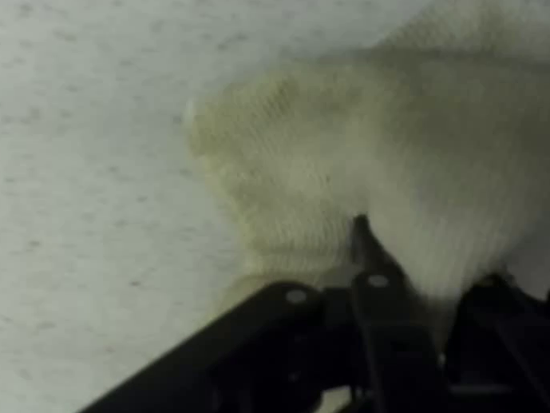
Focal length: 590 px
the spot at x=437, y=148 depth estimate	13.9 centimetres.
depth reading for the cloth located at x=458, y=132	14.0 centimetres.
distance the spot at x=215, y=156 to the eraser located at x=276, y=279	Not in view.
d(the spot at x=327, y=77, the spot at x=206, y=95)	4.1 centimetres.
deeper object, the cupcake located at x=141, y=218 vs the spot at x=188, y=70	Not in the image.
